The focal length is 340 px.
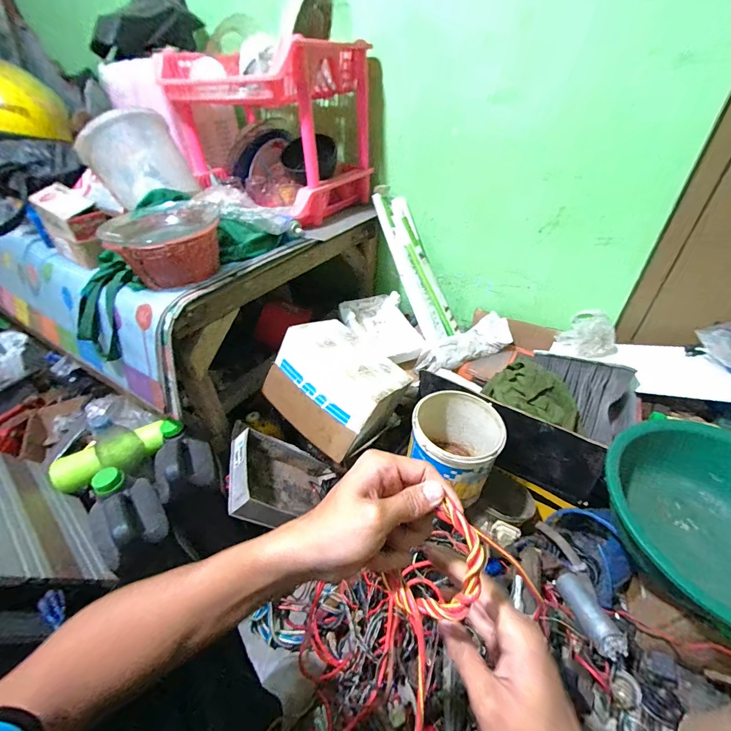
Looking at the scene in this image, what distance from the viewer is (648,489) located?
0.69 meters

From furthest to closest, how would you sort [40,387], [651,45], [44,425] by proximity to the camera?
[40,387] > [44,425] > [651,45]

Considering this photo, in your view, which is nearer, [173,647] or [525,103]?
[173,647]

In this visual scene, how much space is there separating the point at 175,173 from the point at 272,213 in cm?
28.9

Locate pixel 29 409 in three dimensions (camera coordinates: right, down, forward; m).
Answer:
(-1.155, 0.151, 1.183)

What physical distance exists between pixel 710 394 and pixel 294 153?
3.665 feet

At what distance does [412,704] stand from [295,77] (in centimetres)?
117.5

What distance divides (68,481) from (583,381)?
1202 mm

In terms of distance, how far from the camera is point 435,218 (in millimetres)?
978

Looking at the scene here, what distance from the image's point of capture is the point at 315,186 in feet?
2.71

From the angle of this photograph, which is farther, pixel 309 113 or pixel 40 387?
pixel 40 387

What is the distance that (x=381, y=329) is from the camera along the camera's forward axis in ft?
3.40

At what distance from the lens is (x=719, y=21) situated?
57.0 cm

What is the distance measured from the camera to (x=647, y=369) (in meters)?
0.79

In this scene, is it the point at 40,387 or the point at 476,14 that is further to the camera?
the point at 40,387

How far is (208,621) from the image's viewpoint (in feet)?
0.83

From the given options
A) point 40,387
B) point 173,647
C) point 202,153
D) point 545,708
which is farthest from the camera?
point 40,387

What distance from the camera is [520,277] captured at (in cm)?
94.7

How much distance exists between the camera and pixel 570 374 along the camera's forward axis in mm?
778

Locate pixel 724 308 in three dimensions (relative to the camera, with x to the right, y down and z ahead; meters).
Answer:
(0.804, -0.127, 0.769)

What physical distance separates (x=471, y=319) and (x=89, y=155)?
103.1 cm

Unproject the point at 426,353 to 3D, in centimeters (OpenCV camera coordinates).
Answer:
(17.3, -3.5, 97.7)

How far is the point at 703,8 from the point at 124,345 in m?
1.19
